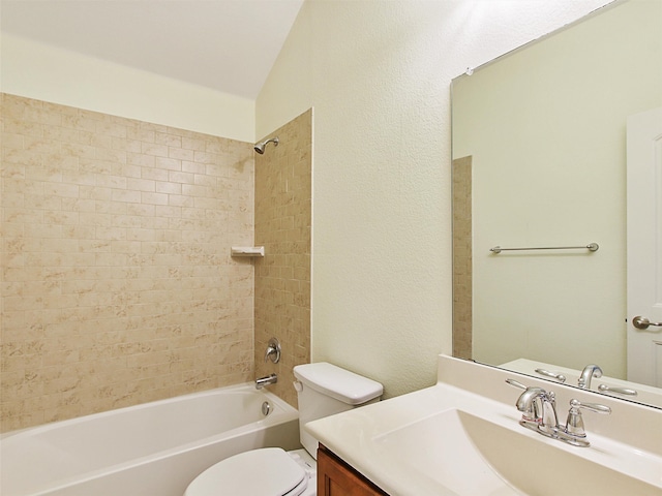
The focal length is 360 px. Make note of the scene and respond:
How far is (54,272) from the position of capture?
78.3 inches

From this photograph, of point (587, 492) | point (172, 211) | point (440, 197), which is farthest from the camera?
point (172, 211)

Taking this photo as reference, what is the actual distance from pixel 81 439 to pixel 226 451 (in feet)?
2.80

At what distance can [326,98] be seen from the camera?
1.85 metres

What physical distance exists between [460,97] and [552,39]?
0.94ft

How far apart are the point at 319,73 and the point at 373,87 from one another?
1.61 ft

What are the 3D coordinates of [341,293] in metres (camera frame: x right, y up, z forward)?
(0.05, -0.22, 1.74)

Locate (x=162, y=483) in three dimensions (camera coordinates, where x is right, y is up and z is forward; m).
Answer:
(-0.75, -1.05, 1.62)

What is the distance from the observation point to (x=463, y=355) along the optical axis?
118cm

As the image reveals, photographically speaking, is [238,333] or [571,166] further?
[238,333]

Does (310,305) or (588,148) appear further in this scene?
(310,305)

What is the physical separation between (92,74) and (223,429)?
2287mm

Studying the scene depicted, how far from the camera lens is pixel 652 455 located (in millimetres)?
771

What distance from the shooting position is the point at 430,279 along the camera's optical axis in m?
1.30

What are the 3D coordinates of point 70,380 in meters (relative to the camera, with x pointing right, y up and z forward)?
(-1.45, -0.74, 2.03)

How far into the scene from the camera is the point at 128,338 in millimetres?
2182

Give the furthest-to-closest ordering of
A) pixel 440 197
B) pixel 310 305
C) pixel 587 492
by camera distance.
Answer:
pixel 310 305 → pixel 440 197 → pixel 587 492

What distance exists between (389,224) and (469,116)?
487 millimetres

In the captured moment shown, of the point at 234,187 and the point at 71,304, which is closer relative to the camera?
the point at 71,304

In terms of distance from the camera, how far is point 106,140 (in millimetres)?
2127

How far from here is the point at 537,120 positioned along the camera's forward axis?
39.9 inches

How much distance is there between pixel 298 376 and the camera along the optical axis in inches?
64.6

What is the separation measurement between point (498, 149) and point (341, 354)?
1.12 m
